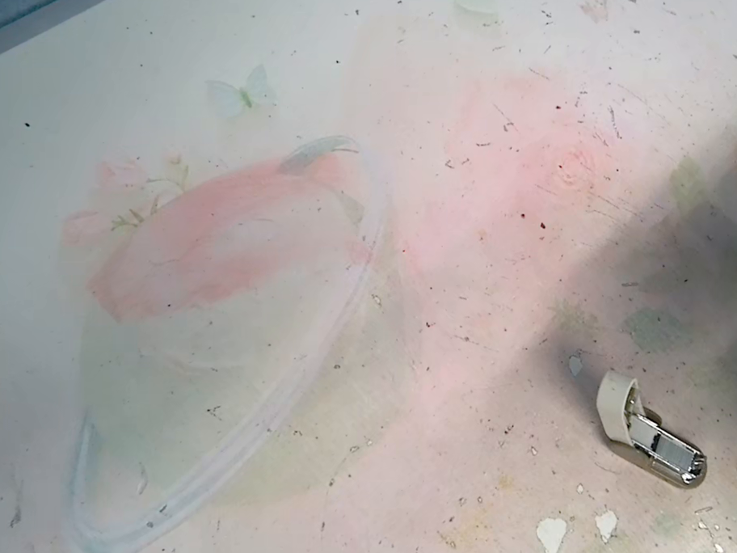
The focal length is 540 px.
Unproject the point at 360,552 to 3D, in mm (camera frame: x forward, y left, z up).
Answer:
(311, 2, -147)

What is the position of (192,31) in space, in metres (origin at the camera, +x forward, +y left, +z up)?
(0.445, 0.116, 0.162)

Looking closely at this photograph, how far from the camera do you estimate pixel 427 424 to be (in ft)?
1.089

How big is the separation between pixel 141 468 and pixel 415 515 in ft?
0.505

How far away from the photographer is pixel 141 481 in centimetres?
33.6

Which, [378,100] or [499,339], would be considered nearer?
[499,339]

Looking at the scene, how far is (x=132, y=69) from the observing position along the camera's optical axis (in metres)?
0.435

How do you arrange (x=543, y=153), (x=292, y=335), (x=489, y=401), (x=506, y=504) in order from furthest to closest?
1. (x=543, y=153)
2. (x=292, y=335)
3. (x=489, y=401)
4. (x=506, y=504)

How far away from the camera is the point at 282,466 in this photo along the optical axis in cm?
33.2

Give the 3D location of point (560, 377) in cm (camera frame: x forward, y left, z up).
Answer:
(33.5, -12.6, -6.3)

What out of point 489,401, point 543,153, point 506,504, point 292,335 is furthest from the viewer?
point 543,153

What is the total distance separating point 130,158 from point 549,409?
0.313m

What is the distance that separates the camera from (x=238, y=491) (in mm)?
329

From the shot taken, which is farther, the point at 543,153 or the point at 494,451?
the point at 543,153

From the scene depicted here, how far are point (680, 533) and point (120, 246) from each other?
386mm

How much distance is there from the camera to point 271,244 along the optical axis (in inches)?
15.03

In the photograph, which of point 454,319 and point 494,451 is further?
point 454,319

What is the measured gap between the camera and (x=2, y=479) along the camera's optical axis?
1.126 ft

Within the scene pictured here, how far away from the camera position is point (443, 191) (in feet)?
1.272

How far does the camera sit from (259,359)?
355 millimetres

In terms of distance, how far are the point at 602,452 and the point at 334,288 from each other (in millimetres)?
198

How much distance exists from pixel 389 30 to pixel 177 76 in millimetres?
152

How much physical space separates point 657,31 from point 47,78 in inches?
17.79
